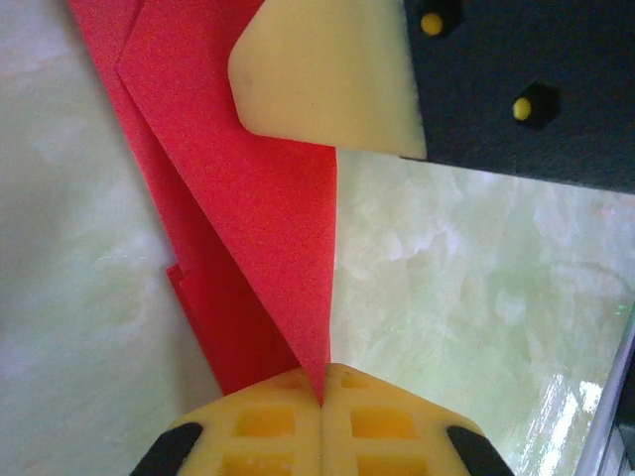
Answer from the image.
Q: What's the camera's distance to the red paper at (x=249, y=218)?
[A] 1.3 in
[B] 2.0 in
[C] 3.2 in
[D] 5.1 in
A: [C] 3.2 in
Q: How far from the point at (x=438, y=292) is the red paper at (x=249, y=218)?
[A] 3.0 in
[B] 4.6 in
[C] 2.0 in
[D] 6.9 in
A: [A] 3.0 in
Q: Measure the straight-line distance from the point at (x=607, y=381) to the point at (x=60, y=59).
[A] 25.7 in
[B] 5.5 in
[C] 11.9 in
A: [C] 11.9 in
